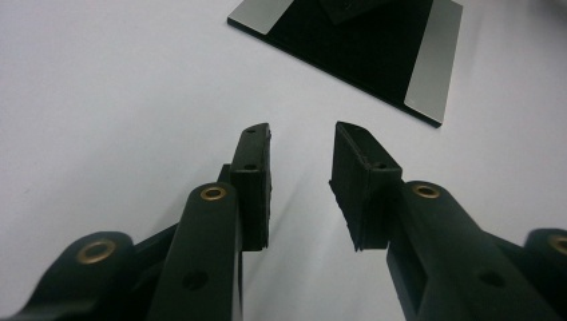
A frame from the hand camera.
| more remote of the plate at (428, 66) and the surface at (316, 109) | The plate at (428, 66). |
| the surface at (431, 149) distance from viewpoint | 186 millimetres. |
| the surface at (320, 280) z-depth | 130 millimetres. |
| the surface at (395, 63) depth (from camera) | 217 millimetres. |
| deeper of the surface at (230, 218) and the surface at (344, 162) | The surface at (344, 162). |
